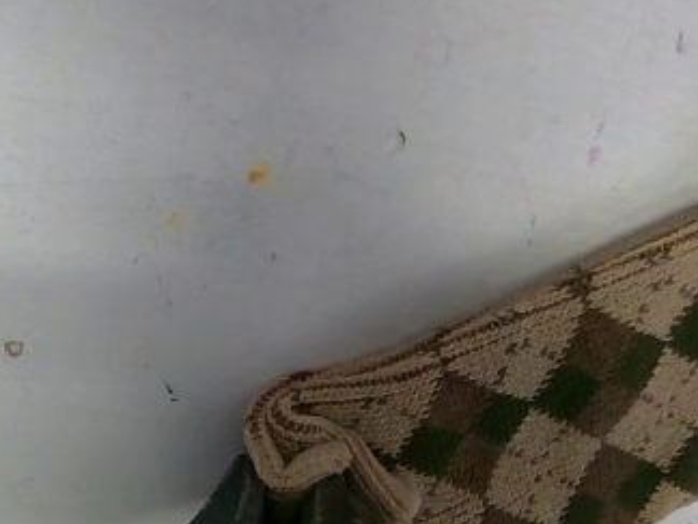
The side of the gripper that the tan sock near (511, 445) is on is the right.
